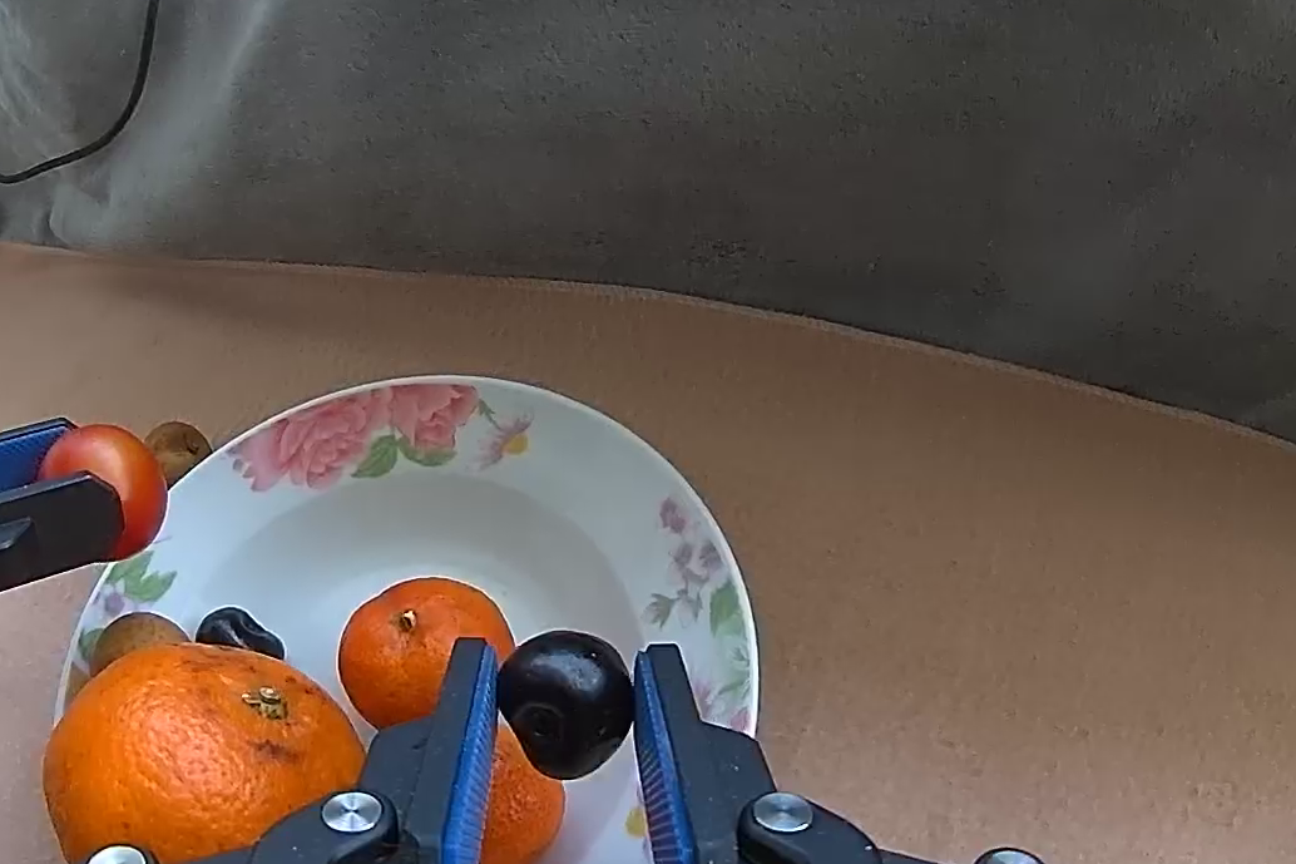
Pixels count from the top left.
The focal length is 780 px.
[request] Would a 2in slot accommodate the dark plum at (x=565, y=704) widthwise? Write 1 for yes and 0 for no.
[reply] 1
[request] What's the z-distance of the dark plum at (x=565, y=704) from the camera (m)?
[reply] Somewhere near 0.113m.
